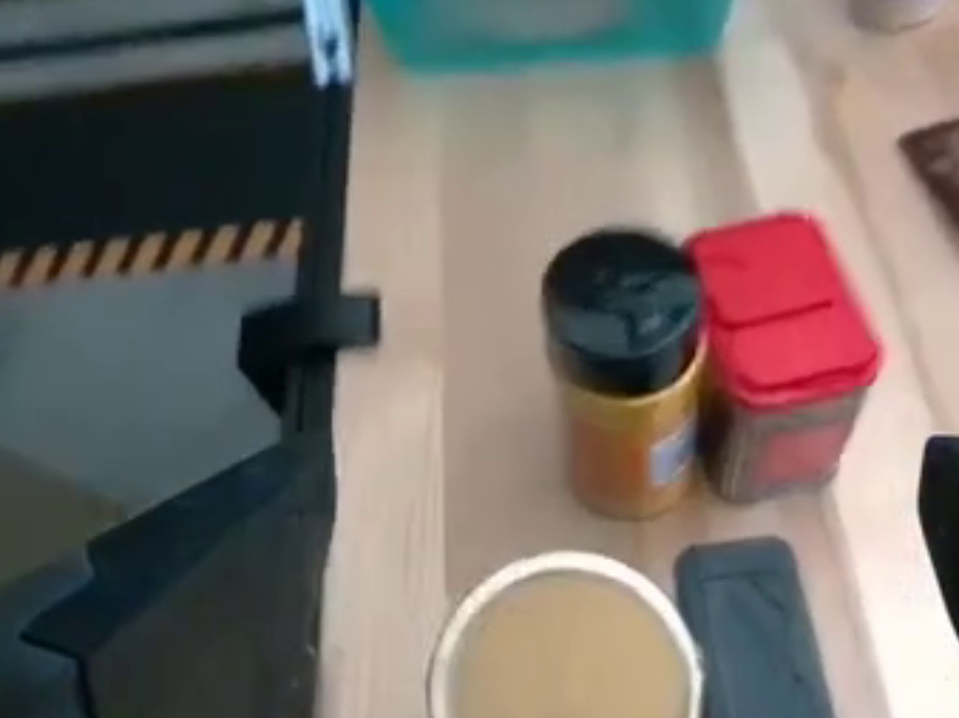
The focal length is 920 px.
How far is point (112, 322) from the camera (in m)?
1.456
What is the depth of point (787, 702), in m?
0.215
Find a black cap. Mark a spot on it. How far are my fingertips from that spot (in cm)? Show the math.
Where the fingertips would meet: pixel (632, 467), depth ≈ 10.9 cm
Black cap: pixel (622, 288), depth ≈ 25.0 cm
Forward = object depth - fingertip depth = 25.0 - 10.9 = 14.1 cm
Right of the fingertips ≈ 1.1 cm
Down from the fingertips ≈ -2.5 cm
Distance = √(forward² + right² + down²) = √(14.1² + 1.1² + (-2.5)²) = 14.4 cm
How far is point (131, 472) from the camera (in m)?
1.293
